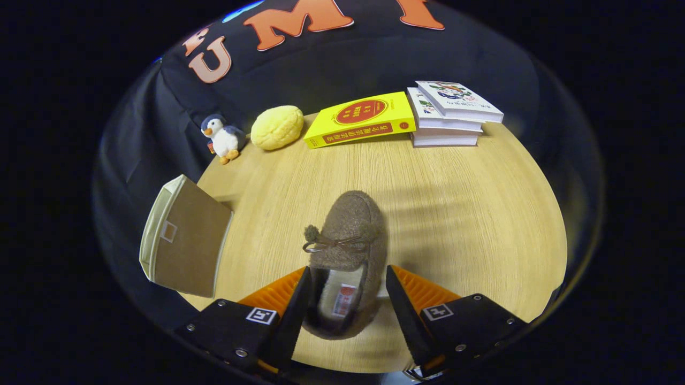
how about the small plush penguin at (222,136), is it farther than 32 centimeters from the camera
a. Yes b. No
a.
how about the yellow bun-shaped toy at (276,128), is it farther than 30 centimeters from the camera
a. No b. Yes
b.
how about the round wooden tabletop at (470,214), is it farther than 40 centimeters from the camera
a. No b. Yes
a.
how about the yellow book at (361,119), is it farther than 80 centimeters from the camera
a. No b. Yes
a.
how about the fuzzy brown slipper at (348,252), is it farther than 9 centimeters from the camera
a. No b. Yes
b.
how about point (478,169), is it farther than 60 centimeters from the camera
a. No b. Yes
a.
